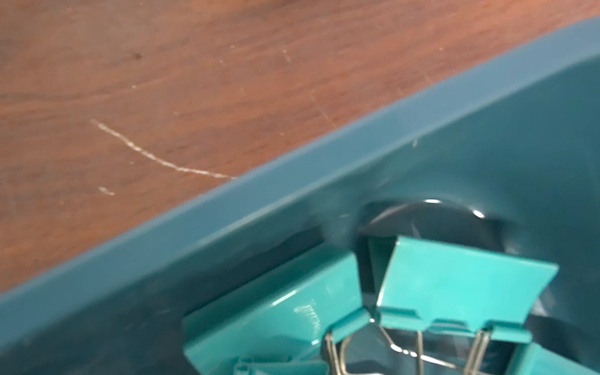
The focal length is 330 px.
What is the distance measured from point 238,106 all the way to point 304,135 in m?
0.023

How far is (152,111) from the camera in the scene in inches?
4.02

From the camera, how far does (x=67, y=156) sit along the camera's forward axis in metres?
0.094

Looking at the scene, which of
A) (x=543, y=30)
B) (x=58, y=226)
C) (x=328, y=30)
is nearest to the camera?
(x=58, y=226)

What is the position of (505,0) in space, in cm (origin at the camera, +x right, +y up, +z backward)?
(7.4, 6.3, -13.9)

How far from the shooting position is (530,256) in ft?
0.411

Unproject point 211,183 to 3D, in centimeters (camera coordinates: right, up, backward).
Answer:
(-2.8, 0.1, -10.4)

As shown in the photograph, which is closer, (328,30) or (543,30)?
(328,30)

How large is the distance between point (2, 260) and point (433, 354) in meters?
0.135

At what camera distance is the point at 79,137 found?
3.77 inches

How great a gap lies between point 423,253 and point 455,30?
7.9 centimetres

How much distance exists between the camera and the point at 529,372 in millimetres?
110

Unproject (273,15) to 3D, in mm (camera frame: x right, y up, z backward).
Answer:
(-9, 52, -116)

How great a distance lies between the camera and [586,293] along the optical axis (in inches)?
4.80

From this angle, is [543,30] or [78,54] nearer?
[78,54]

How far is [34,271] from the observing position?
0.088 meters

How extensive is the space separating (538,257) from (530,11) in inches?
3.33

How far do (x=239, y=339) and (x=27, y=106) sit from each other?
0.291ft

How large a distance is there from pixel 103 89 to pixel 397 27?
0.099 metres

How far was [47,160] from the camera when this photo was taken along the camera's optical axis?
93 mm

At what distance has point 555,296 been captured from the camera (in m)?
0.125

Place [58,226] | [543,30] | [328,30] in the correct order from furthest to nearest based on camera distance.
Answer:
[543,30]
[328,30]
[58,226]
